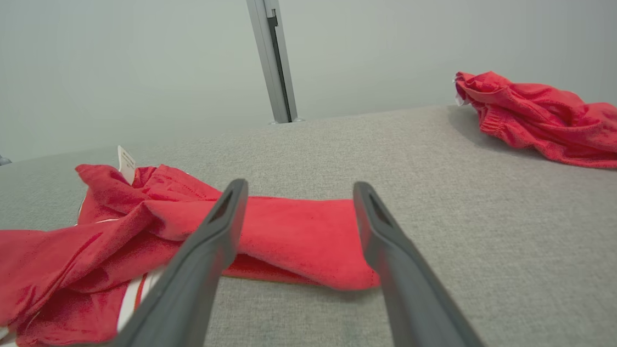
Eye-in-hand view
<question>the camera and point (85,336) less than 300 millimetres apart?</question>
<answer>Yes</answer>
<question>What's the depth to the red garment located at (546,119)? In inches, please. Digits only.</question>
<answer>9.6</answer>
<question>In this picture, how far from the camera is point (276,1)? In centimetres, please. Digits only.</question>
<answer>55.8</answer>
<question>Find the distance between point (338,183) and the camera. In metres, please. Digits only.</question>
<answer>0.255</answer>
